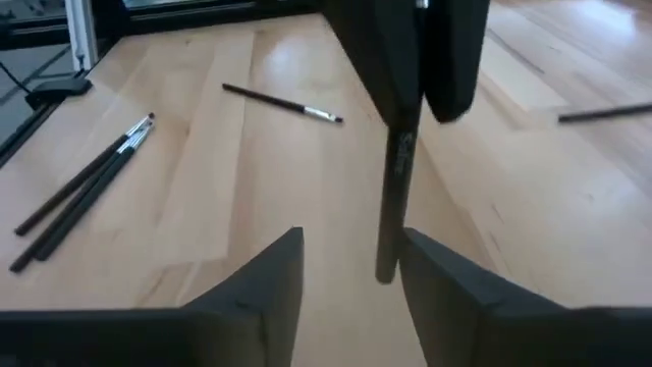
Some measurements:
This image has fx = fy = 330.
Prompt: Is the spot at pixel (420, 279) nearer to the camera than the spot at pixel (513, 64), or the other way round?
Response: the spot at pixel (420, 279)

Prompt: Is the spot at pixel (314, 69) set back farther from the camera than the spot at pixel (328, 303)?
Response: yes

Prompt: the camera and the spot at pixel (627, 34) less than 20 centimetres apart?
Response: no

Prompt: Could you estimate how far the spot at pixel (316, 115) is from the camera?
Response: 28.5 centimetres

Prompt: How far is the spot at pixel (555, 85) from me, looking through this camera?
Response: 29.1 centimetres

